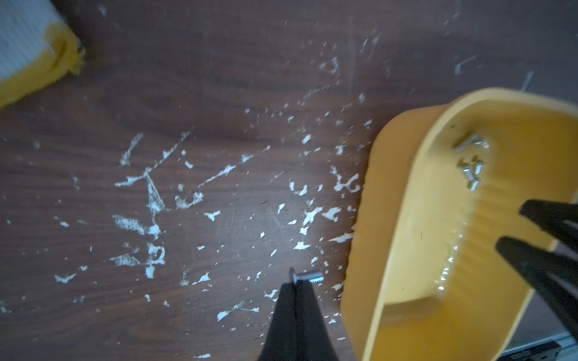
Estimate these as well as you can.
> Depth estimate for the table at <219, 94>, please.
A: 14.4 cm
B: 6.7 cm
A
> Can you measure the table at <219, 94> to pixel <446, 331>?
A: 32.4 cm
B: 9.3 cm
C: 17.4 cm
A
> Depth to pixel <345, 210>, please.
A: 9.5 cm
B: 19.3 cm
B
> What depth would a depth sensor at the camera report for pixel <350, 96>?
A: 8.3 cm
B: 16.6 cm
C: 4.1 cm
B
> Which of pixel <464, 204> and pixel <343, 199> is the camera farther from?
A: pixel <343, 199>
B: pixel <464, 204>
B
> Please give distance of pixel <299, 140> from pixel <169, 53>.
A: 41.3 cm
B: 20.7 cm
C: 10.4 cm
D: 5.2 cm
C
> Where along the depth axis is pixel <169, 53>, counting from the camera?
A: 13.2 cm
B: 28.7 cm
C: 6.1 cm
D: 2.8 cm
A
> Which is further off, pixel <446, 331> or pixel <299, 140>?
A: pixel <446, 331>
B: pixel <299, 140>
A
